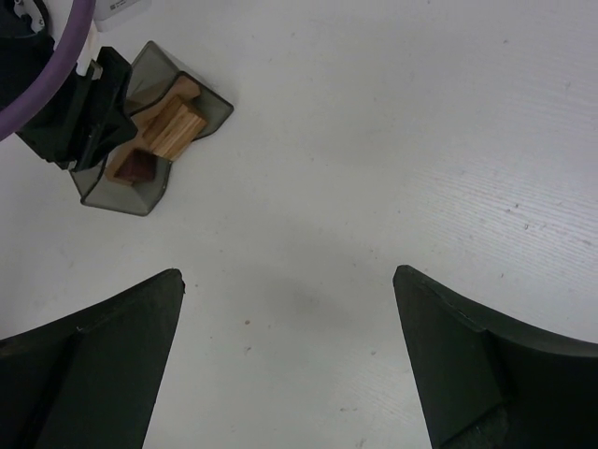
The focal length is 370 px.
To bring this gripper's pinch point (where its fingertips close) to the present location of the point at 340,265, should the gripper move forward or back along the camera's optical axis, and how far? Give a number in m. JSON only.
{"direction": "forward", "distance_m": 0.198}

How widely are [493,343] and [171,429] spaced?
0.430 metres

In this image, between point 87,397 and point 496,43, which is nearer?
point 87,397

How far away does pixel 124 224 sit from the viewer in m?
0.430

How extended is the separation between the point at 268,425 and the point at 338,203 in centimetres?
23.3

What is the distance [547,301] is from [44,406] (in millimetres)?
334

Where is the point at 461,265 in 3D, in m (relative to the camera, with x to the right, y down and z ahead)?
(0.137, 0.032, 0.314)

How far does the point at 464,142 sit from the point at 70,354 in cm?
31.9

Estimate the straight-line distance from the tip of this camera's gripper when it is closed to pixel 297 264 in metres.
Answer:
0.213

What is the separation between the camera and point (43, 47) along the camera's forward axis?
232 mm

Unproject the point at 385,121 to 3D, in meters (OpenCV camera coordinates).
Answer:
(0.077, -0.096, 0.336)

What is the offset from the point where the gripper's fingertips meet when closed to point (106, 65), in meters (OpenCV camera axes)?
(-0.127, -0.129, 0.099)

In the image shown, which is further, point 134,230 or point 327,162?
point 134,230

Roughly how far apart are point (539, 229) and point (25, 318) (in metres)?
0.599

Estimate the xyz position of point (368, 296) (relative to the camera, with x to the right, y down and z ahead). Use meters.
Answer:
(0.062, 0.064, 0.339)

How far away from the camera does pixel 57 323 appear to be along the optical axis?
0.092m

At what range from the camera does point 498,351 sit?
71mm

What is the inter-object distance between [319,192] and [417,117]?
0.363 ft

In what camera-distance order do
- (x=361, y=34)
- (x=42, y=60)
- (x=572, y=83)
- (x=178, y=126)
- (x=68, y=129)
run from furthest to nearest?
(x=178, y=126) → (x=361, y=34) → (x=572, y=83) → (x=68, y=129) → (x=42, y=60)

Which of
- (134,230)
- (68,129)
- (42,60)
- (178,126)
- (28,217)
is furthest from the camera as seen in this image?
(28,217)

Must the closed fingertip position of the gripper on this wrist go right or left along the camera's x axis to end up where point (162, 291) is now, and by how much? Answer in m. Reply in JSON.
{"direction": "left", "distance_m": 0.043}

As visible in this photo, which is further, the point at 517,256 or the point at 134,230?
the point at 134,230

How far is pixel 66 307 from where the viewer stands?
459 millimetres

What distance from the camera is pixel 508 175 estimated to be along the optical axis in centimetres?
30.3

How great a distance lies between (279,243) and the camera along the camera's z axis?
0.367m

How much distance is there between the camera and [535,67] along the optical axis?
0.297m

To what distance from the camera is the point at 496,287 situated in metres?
0.305
